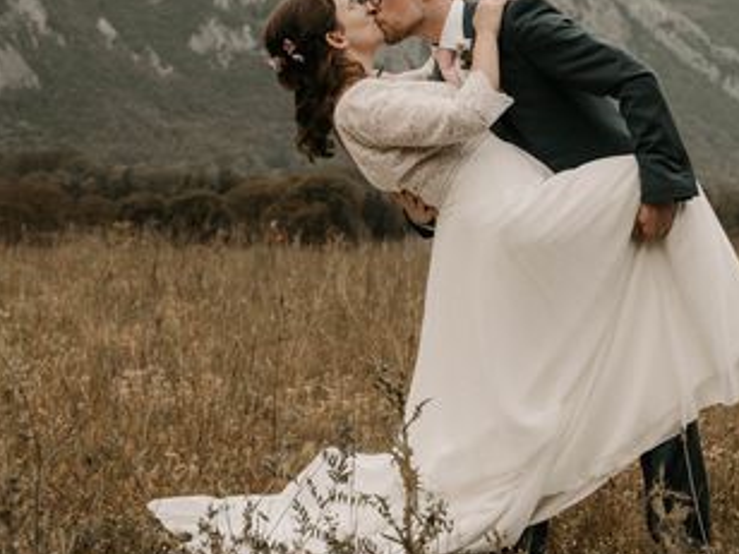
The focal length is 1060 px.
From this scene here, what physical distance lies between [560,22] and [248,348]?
139 inches

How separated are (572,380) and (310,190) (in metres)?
13.8

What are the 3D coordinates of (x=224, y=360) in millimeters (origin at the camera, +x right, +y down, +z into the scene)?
(-844, 479, 6234)

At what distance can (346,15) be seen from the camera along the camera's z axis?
3885mm

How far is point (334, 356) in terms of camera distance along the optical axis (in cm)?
673

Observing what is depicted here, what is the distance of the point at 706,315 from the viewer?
362 cm

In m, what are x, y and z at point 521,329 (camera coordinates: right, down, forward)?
(0.52, 0.18, 3.69)

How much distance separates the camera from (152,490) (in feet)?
14.4

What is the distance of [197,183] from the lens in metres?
22.1

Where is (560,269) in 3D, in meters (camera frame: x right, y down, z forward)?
(0.65, -0.03, 3.63)

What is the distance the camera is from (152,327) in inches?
291

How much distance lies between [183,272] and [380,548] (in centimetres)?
632

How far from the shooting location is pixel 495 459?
3.67 metres

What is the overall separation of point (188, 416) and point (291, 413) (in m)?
0.51

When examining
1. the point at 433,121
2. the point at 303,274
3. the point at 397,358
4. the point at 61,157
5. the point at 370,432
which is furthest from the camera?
the point at 61,157

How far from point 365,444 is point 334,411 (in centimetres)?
38

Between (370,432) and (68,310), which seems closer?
(370,432)

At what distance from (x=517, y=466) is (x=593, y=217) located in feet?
2.87

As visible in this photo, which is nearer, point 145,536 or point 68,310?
point 145,536

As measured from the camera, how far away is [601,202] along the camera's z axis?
360 cm

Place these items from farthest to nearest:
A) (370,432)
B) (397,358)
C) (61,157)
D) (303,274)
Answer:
(61,157) → (303,274) → (397,358) → (370,432)

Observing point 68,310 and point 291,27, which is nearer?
point 291,27

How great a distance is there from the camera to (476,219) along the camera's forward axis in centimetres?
370
